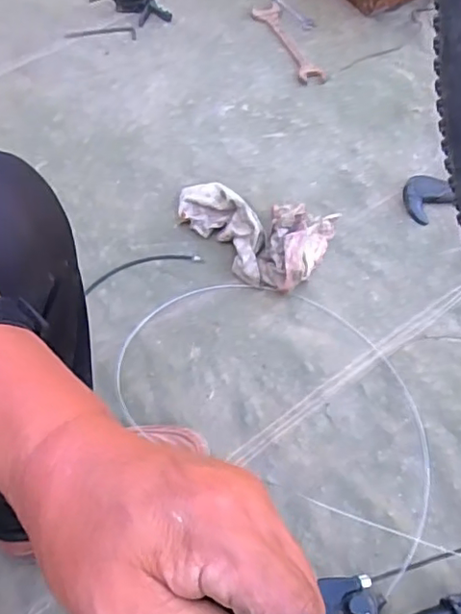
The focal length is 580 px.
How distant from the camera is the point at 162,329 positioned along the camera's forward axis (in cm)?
83.5

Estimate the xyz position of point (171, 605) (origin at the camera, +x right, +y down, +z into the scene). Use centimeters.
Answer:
(-2.0, 10.1, 19.2)

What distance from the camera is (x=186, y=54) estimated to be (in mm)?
1132

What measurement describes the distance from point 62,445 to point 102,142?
88.0 cm

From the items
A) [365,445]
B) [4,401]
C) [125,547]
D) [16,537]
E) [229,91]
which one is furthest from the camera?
[229,91]

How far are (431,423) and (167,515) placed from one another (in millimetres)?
609

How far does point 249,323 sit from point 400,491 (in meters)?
0.302

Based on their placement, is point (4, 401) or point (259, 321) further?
point (259, 321)

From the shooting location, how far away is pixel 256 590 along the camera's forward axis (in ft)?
0.611

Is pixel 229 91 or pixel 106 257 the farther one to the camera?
pixel 229 91

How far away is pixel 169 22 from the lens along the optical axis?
1181 millimetres

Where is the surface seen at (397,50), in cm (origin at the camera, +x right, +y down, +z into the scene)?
(30.8, -46.9, 108.3)

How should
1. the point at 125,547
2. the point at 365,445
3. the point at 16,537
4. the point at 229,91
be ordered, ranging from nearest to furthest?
1. the point at 125,547
2. the point at 16,537
3. the point at 365,445
4. the point at 229,91

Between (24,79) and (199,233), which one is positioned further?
(24,79)

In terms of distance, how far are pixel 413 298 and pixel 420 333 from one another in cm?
5.7

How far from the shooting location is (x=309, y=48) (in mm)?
1103

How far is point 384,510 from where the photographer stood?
2.236 feet

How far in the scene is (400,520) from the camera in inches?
26.49

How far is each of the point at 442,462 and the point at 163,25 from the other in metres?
0.977

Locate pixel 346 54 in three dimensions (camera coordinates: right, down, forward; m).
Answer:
(0.214, -0.460, 1.080)

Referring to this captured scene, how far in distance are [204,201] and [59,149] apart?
289 millimetres

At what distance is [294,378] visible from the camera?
779mm

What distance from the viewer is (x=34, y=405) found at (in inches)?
9.23
